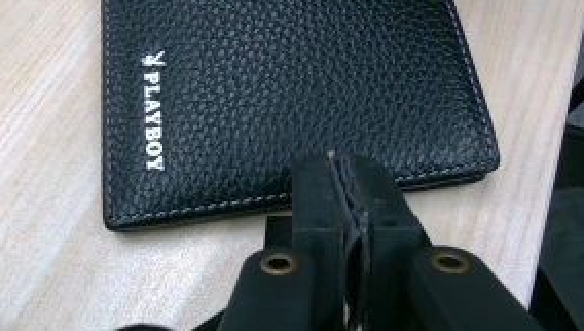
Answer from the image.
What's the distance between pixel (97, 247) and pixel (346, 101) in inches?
2.9

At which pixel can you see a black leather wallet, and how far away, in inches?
(286, 48), 4.8in

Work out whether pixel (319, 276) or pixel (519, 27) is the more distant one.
pixel (519, 27)

